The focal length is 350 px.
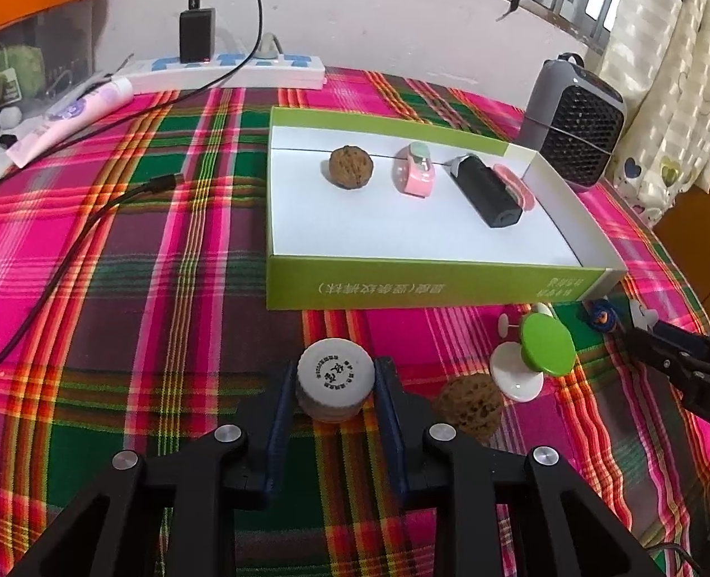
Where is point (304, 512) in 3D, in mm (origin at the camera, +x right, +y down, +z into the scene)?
(-17, 80, 103)

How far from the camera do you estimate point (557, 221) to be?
10.10 inches

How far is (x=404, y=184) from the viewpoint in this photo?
229 mm

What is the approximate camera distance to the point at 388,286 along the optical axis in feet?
0.496

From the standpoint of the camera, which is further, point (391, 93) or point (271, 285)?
point (391, 93)

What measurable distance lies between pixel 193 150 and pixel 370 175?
0.133 metres

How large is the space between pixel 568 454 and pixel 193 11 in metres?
0.492

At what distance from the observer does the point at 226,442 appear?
2.82 inches

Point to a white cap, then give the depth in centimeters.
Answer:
[335,385], 11.0 centimeters

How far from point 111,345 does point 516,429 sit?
0.615ft

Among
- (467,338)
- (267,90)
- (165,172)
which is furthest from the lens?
(267,90)

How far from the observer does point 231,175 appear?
208mm

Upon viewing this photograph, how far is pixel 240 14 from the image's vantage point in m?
0.372

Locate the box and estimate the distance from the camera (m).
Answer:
(422, 282), 0.152 m

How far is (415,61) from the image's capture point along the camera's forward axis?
1.598 ft

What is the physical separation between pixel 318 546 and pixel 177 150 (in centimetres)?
26.1

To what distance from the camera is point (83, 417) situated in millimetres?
100

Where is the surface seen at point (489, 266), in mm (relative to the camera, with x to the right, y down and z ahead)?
(62, -10, 150)
